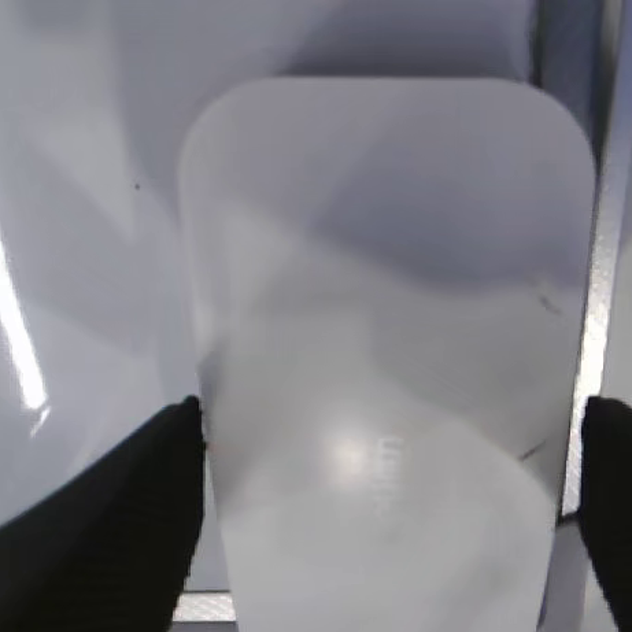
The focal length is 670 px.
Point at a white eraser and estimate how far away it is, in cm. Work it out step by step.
Pixel: (380, 344)
Endpoints: (202, 367), (573, 367)
Size in the image = 573 - 202 = 371 px
True size ~ 6.0 cm
Distance = focal length * true size / size in the image = 670 * 6.0 / 371 = 10.8 cm
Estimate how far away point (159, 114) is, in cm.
12.4
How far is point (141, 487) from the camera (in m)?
0.092
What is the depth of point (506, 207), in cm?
10.1
